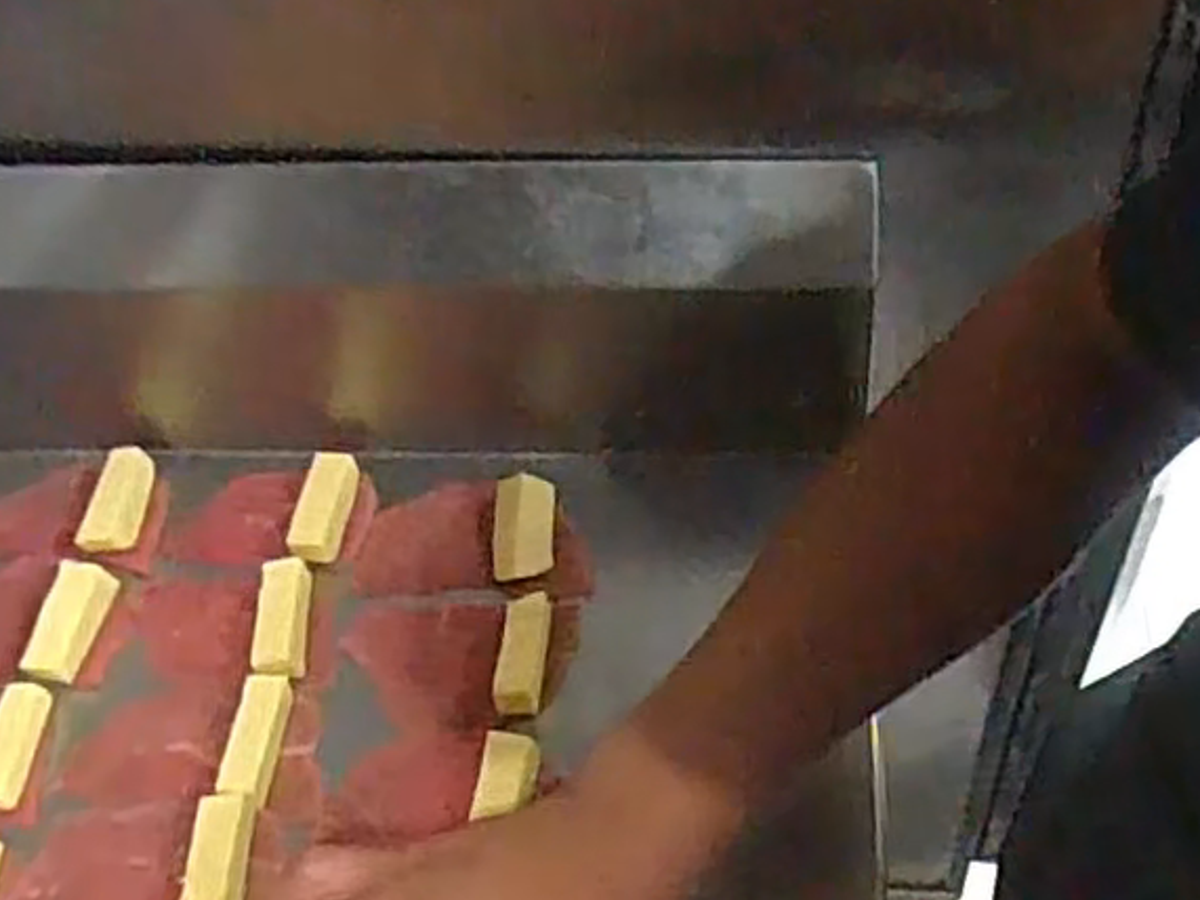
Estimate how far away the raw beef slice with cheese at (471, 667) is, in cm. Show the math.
Edges: (341, 647), (572, 631)
Physical size ≈ 9.5 cm
Apparent size = √((572 - 341)² + (647 - 631)²) = 232 px
Focal length ≈ 1310 px
Distance = focal length · physical size / apparent size = 1310 · 9.5 / 232 = 53.6 cm
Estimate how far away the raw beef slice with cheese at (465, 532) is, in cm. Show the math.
Edges: (348, 555), (571, 542)
Physical size ≈ 9.9 cm
Apparent size = √((571 - 348)² + (555 - 542)²) = 223 px
Distance = focal length · physical size / apparent size = 1310 · 9.9 / 223 = 58.2 cm
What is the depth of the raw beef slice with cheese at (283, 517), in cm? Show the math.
Edges: (183, 526), (350, 534)
Physical size ≈ 7.4 cm
Apparent size = √((350 - 183)² + (534 - 526)²) = 167 px
Distance = focal length · physical size / apparent size = 1310 · 7.4 / 167 = 58.0 cm
